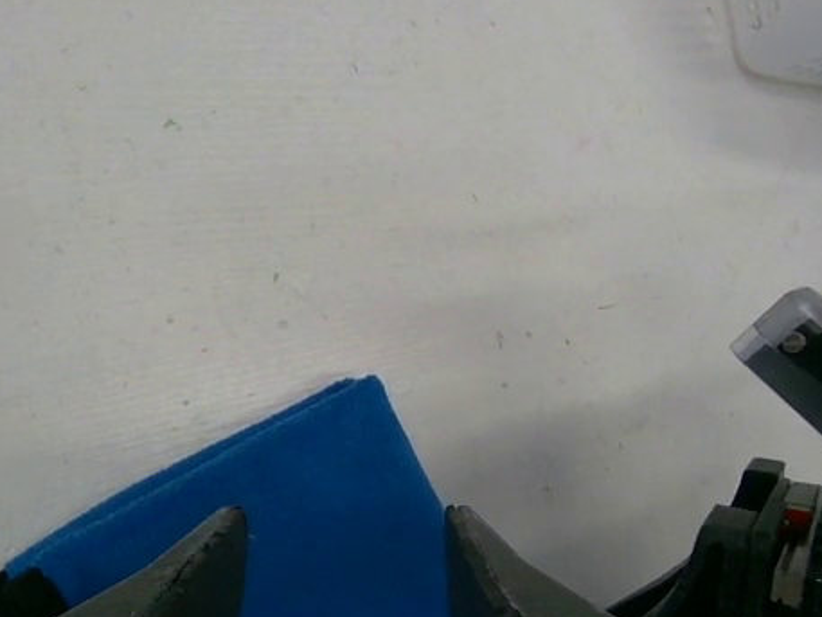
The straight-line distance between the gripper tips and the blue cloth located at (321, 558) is 10.3 cm.
